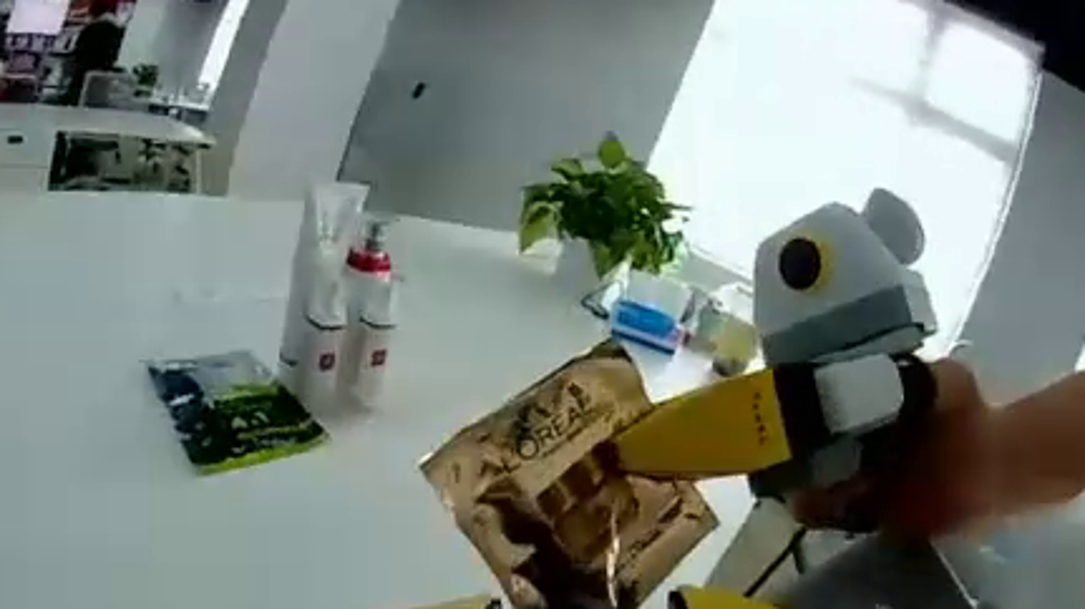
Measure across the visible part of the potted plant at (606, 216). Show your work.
Physical span ≈ 28.3 cm
Edge pixels: (562, 261), (649, 174)
Span in pixels = √((649 − 562)² + (261 − 174)²) = 123 px
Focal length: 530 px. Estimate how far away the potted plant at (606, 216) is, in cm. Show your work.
Depth = focal length × physical span ÷ span in pixels = 530 × 28.3 ÷ 123 = 121.9 cm
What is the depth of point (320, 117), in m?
2.344
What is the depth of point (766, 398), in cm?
13.0
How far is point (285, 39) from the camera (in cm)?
193.8
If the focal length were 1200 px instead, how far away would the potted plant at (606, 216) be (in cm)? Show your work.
Depth = focal length × physical span ÷ span in pixels = 1200 × 28.3 ÷ 123 = 276.1 cm
